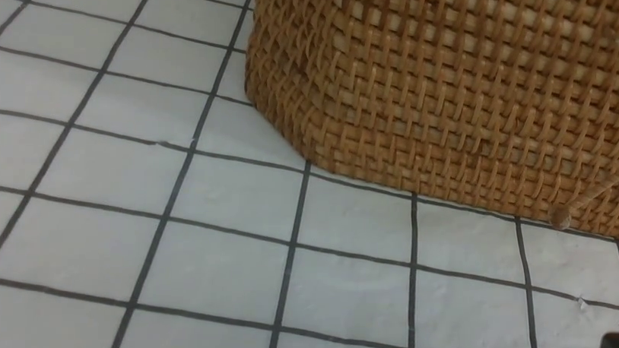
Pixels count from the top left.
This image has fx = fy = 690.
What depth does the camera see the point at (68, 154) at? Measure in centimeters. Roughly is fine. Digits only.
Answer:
28
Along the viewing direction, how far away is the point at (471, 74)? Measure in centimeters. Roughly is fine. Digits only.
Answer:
24
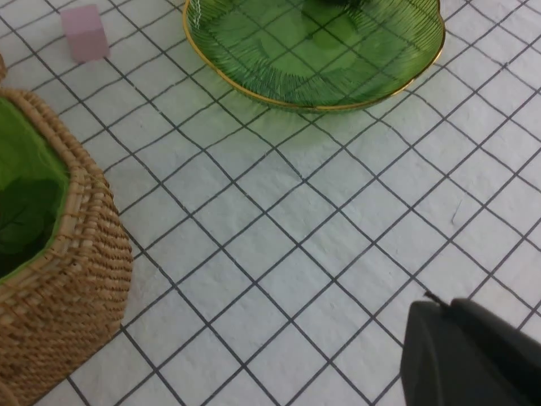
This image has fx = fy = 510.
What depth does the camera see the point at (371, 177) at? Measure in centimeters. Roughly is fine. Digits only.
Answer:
46
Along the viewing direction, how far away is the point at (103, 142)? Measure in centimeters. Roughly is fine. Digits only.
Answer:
46
